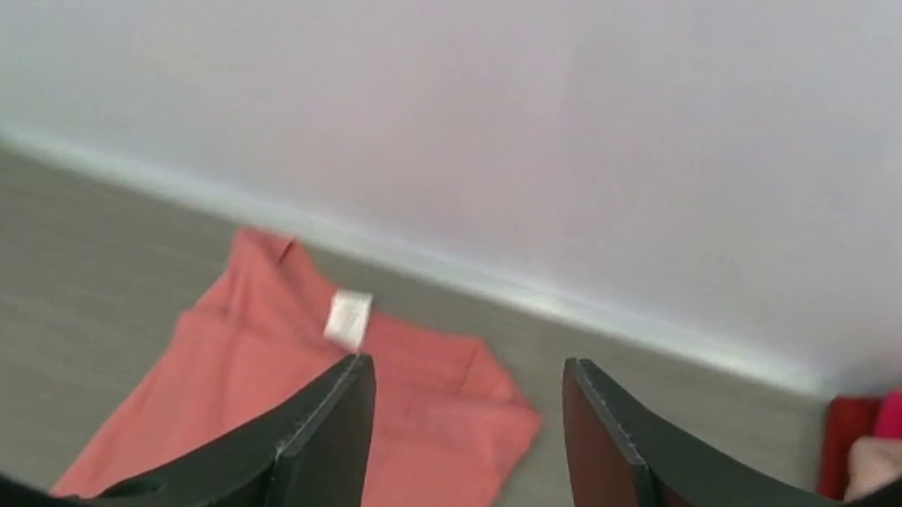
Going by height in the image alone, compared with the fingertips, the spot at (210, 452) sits lower.
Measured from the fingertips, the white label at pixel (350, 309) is 31.9 centimeters away.
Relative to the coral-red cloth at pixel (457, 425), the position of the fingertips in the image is higher.
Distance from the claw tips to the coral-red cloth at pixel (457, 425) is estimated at 28.1 centimeters.
